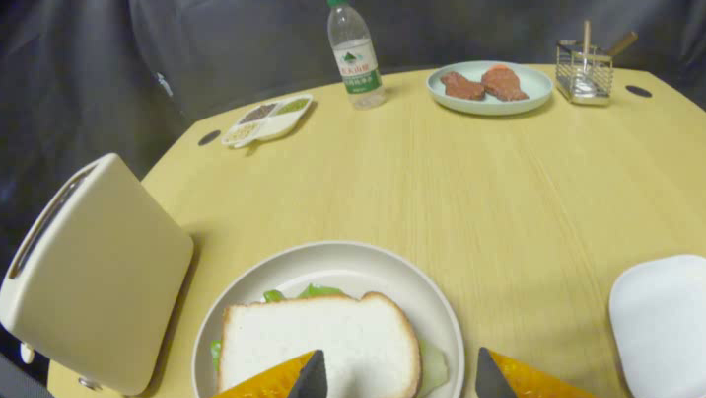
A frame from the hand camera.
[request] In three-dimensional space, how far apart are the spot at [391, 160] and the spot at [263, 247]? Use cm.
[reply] They're about 19.8 cm apart.
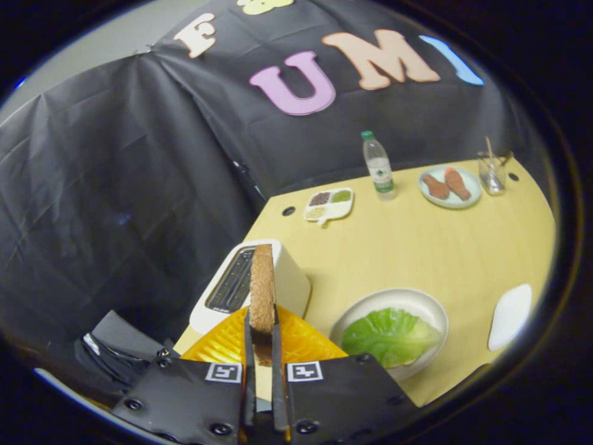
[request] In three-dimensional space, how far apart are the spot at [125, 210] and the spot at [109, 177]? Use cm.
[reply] They're about 16.5 cm apart.
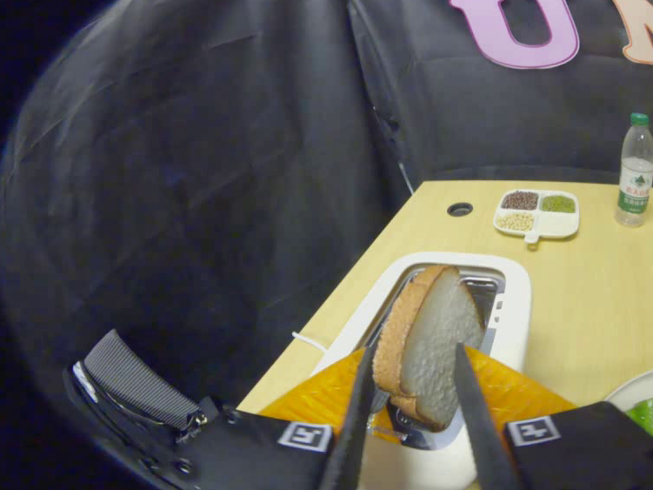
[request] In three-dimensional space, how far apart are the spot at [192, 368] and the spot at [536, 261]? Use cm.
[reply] They're about 82.0 cm apart.
